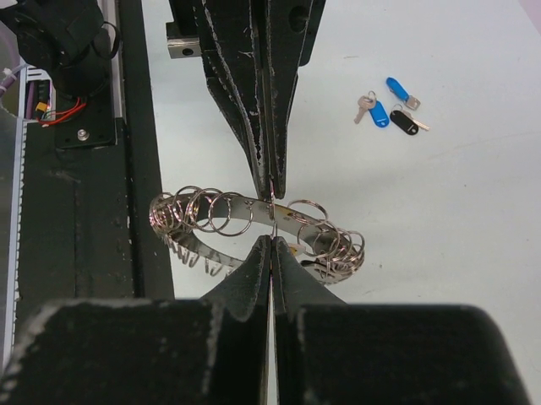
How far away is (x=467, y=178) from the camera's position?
0.47m

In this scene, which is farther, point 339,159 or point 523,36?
point 523,36

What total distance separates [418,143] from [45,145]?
509 mm

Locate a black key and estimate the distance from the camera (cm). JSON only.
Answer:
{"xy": [405, 123], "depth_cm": 49.2}

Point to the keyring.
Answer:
(220, 210)

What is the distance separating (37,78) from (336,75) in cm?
43.1

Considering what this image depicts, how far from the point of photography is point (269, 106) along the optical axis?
0.493 ft

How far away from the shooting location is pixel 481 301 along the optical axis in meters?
0.41

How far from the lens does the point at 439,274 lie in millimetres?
414

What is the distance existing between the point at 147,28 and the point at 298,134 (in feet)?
0.98

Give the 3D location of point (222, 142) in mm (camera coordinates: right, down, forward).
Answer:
(-70, -85, 452)

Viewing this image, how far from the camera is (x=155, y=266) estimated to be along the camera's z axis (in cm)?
38.4

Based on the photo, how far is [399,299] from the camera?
398 millimetres

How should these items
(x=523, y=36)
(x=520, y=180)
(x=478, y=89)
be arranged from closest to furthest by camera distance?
(x=520, y=180), (x=478, y=89), (x=523, y=36)

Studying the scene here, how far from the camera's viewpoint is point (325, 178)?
448 millimetres

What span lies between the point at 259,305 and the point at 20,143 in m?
0.47

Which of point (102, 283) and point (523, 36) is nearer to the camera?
point (102, 283)

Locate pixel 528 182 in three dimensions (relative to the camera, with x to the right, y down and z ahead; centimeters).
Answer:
(37.4, -3.2, 48.0)

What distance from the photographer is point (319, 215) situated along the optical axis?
16.82 inches
